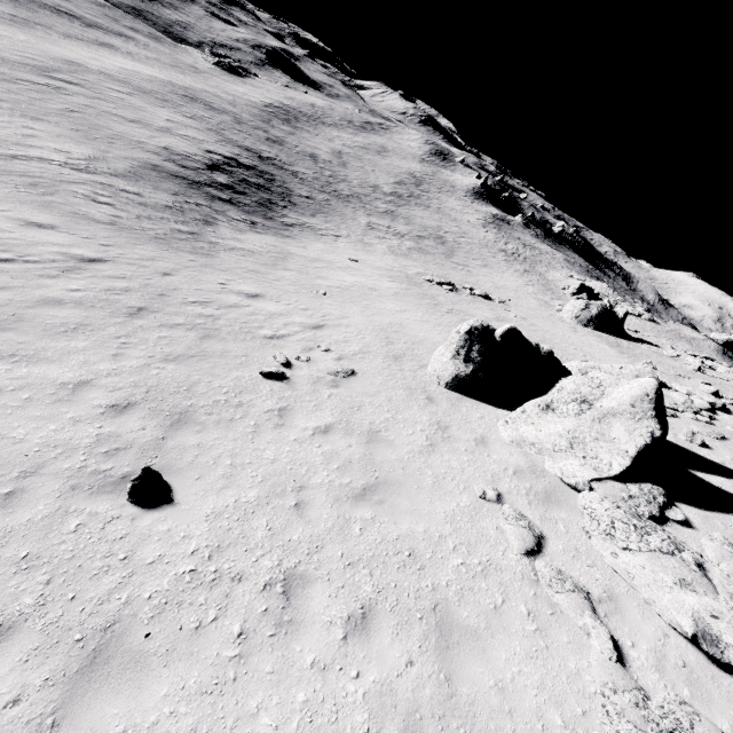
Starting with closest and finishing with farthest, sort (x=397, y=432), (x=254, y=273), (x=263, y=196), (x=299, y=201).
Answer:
(x=397, y=432) < (x=254, y=273) < (x=263, y=196) < (x=299, y=201)

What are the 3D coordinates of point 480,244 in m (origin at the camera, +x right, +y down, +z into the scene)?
(19.10, -20.45, 61.44)

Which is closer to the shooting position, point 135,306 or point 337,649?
point 337,649

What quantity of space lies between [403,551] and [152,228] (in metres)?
18.5

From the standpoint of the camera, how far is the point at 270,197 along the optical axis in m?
34.9

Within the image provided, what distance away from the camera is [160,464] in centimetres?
653

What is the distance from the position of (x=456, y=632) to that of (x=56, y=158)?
27854 millimetres

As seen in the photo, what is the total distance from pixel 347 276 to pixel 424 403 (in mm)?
14782

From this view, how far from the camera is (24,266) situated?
431 inches

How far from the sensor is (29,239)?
1238 centimetres

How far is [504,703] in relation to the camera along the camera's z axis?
4539mm

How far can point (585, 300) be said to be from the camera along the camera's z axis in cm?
3059

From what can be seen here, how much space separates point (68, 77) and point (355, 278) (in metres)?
35.2

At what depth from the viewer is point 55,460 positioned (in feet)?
19.8

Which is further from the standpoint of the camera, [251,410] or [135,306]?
[135,306]

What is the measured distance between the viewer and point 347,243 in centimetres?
3491

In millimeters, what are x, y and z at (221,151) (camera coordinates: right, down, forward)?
(-14775, -21899, 37375)

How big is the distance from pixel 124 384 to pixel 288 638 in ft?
20.6

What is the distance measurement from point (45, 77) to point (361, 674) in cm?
4710

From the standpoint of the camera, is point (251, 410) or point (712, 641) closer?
point (712, 641)

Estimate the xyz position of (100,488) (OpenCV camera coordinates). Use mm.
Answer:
(-4217, 1932, 5805)

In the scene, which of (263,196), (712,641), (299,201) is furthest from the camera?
(299,201)

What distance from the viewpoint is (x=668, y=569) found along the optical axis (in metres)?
6.41
